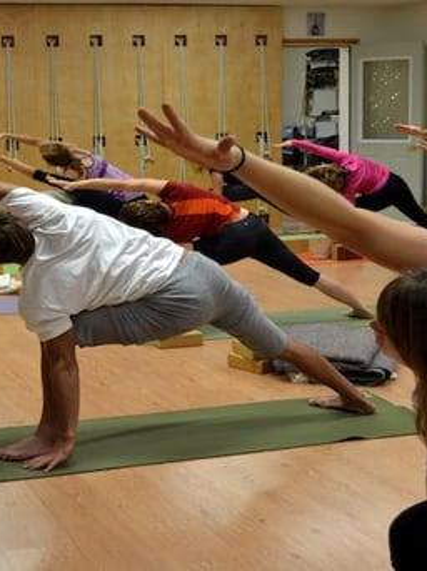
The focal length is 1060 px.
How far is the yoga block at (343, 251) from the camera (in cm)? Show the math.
Opposite edges: (330, 247), (360, 258)
Actual span: about 24.6 cm
Apparent span = sqrt((360 - 330)^2 + (258 - 247)^2) = 32 px
Depth = focal length * actual span / apparent span = 1060 * 24.6 / 32 = 814.9 cm
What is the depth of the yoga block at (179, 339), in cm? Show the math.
Opposite edges: (153, 344), (204, 338)
Actual span: about 25.1 cm
Apparent span = sqrt((204 - 153)^2 + (344 - 338)^2) = 51 px
Depth = focal length * actual span / apparent span = 1060 * 25.1 / 51 = 521.7 cm
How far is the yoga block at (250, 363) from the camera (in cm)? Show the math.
Opposite edges: (226, 360), (267, 368)
Actual span: about 18.2 cm
Apparent span = sqrt((267 - 226)^2 + (368 - 360)^2) = 42 px
Depth = focal length * actual span / apparent span = 1060 * 18.2 / 42 = 459.3 cm
